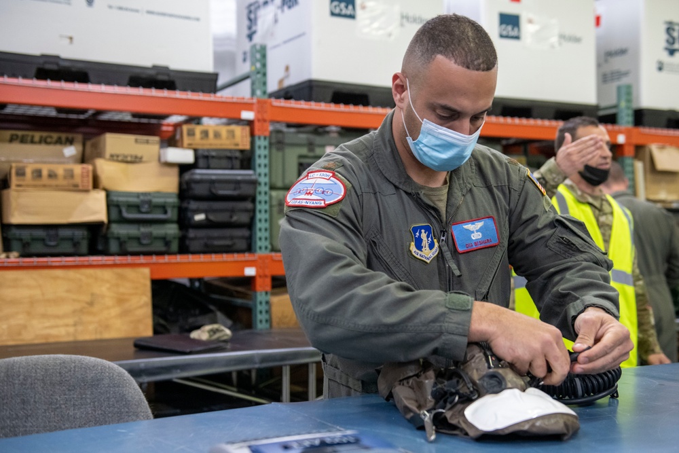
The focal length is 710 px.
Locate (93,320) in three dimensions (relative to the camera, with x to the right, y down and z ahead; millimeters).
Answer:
(-1248, 475, 3578)

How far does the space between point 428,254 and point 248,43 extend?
3670 millimetres

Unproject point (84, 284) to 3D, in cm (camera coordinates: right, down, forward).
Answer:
(-129, 29, 356)

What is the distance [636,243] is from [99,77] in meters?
3.06

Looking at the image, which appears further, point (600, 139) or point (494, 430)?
point (600, 139)

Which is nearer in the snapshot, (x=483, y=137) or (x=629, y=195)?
(x=629, y=195)

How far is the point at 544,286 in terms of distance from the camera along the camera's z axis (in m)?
1.69

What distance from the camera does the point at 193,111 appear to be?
380 cm

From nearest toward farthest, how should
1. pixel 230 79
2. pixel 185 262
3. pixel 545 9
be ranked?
pixel 185 262
pixel 545 9
pixel 230 79

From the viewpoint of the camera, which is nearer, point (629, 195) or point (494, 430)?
point (494, 430)

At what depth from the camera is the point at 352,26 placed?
13.6ft

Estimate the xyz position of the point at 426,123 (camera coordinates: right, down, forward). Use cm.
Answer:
(20, -23, 158)

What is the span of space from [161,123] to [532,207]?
3542 millimetres

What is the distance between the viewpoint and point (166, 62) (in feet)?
12.9

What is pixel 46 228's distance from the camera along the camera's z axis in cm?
363

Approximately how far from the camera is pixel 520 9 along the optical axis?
462 centimetres

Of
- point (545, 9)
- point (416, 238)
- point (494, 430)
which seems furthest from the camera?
point (545, 9)

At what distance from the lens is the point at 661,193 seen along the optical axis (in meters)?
5.11

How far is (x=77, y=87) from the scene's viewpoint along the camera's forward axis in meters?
3.52

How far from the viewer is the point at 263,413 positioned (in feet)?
4.59

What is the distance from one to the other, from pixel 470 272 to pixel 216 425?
67cm

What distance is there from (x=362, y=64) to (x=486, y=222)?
8.94 ft

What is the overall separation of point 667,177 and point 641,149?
280 mm
